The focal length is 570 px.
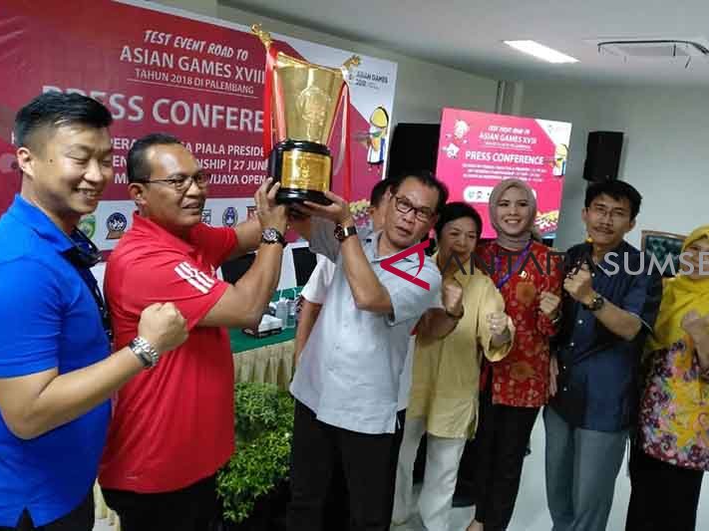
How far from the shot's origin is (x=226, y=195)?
12.0ft

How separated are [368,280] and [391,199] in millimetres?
339

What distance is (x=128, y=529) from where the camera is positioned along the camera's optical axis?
1268 mm

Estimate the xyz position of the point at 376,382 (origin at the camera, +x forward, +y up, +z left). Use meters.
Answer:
(1.59, -0.32, -0.06)

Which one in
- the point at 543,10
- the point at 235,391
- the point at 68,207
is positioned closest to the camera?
the point at 68,207

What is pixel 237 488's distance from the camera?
1962 mm

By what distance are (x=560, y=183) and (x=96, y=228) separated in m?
4.82

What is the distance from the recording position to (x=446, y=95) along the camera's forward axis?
21.6 feet

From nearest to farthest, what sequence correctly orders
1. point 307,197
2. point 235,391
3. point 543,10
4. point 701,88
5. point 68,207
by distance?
point 68,207
point 307,197
point 235,391
point 543,10
point 701,88

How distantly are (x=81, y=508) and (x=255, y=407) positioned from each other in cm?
107

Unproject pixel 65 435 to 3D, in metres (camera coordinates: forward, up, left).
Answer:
(1.05, -0.31, 0.53)

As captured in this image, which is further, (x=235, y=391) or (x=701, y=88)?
(x=701, y=88)

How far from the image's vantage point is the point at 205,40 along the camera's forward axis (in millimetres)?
3332

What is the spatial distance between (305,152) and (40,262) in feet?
2.13

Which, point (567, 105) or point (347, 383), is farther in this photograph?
point (567, 105)

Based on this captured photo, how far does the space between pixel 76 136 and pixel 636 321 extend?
163 centimetres

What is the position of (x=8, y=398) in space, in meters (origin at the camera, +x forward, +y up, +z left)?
(0.91, -0.21, 0.55)

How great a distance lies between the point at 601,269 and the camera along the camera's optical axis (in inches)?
76.3

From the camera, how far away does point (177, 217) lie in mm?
1242

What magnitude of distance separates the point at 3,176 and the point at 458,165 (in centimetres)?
378

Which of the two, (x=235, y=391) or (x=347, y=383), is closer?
(x=347, y=383)

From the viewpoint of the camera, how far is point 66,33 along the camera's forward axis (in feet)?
9.10

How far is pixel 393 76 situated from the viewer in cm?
465
